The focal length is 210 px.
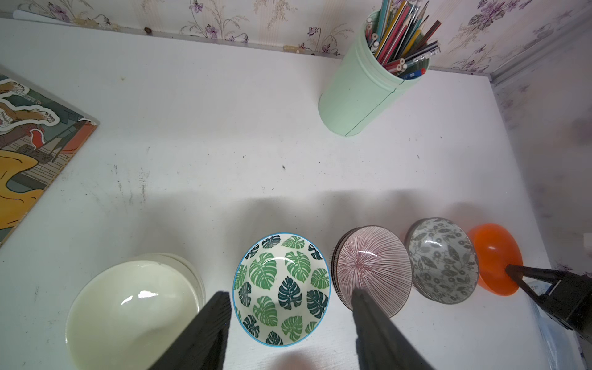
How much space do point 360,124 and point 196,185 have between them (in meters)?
0.29

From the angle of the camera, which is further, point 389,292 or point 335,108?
point 335,108

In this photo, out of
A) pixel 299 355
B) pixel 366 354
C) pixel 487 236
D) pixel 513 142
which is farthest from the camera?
pixel 513 142

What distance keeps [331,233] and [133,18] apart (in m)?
0.49

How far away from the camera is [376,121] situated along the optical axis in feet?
1.43

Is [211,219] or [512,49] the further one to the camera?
[512,49]

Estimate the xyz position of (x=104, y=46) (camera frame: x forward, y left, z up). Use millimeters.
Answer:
(336, 303, 206)

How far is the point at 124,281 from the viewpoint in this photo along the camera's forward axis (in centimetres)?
20.9

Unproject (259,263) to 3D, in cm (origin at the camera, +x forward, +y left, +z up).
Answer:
(29.1, 4.6, -10.7)

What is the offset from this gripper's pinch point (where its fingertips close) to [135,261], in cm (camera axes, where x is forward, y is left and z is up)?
(10.3, 14.9, -2.0)

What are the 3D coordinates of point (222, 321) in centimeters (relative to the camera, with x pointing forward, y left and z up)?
(8.6, 2.9, -5.4)

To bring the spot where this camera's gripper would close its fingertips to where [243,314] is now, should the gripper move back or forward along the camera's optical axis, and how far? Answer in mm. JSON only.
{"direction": "forward", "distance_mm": 147}

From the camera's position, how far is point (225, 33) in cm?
40.2

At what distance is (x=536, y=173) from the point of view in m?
0.55

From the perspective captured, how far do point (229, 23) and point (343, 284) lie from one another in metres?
0.47

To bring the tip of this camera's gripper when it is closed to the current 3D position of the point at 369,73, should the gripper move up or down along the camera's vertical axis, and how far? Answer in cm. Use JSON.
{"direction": "up", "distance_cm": 18.3}

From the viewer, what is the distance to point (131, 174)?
0.30 meters

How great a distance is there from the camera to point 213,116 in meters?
0.35

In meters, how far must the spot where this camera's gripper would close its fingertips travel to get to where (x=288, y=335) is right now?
0.20

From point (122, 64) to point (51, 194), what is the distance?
0.21m

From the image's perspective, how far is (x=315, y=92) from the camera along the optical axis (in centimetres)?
41.4

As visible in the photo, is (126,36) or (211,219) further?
(126,36)

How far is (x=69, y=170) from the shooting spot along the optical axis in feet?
0.94

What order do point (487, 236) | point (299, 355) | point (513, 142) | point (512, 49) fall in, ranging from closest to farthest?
point (299, 355), point (487, 236), point (512, 49), point (513, 142)

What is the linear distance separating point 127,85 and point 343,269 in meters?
0.43

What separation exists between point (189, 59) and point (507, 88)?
0.85 metres

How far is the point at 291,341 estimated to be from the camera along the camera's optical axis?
9.57 inches
